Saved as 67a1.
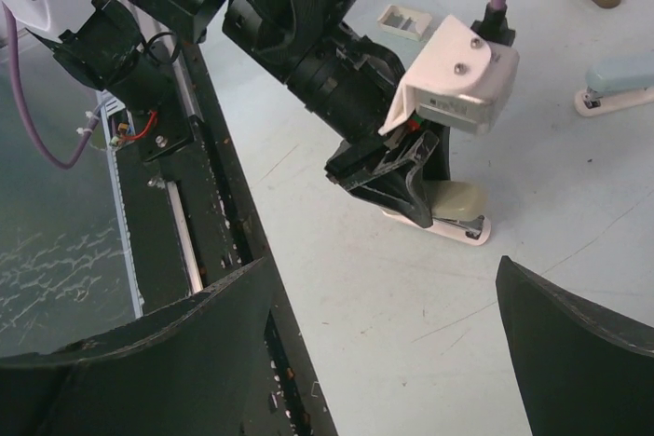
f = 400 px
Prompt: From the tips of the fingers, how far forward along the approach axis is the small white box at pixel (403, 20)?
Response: approximately 43.4 cm

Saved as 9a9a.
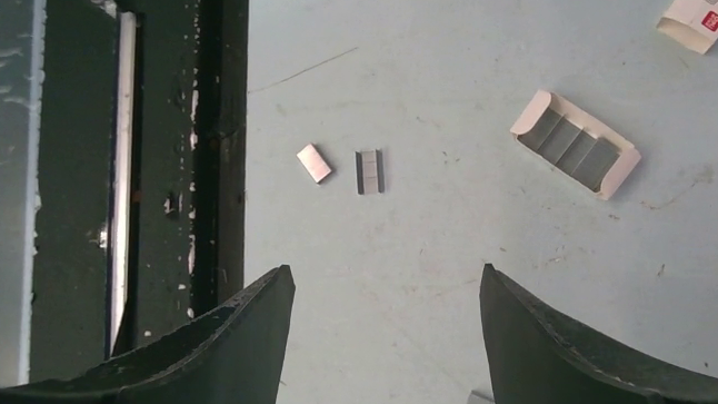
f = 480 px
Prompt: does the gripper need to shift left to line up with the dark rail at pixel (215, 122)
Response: yes

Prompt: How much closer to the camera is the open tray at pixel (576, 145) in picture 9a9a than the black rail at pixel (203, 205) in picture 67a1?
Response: 19.5 cm

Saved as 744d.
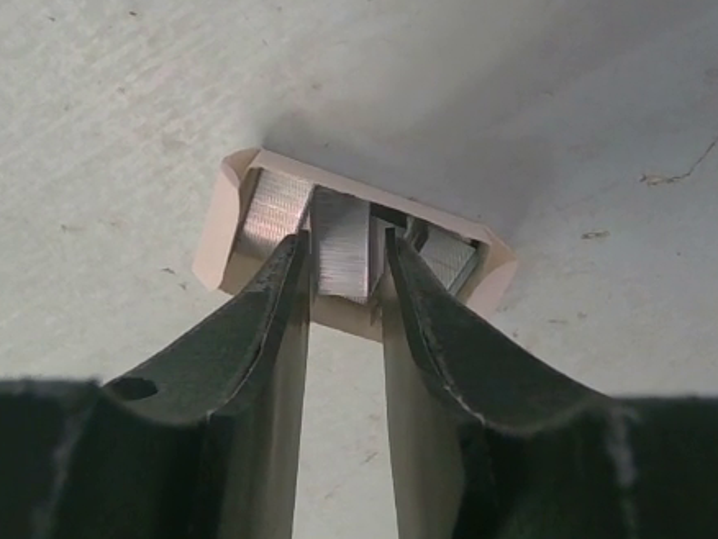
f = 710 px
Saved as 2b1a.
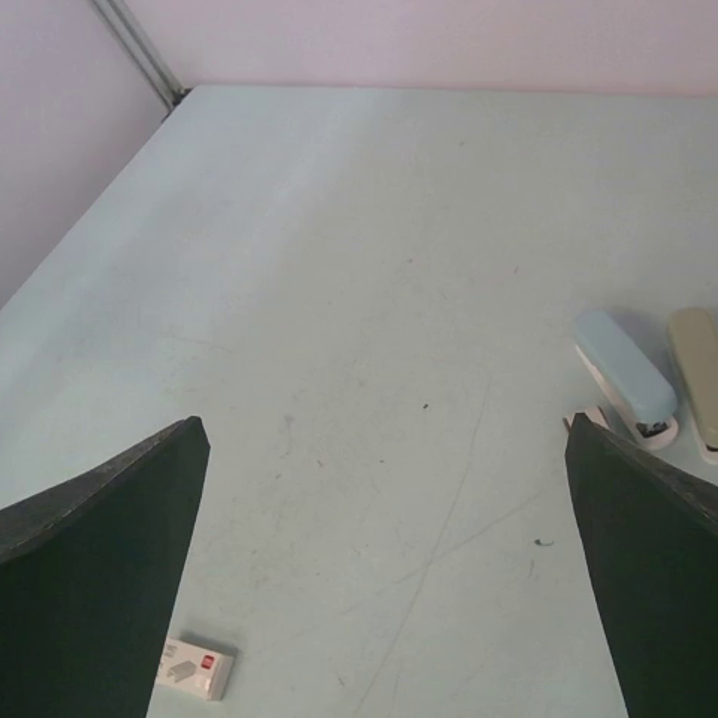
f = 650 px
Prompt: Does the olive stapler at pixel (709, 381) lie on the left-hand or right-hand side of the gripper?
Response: right

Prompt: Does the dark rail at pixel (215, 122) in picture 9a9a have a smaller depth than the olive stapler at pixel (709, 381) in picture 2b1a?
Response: yes

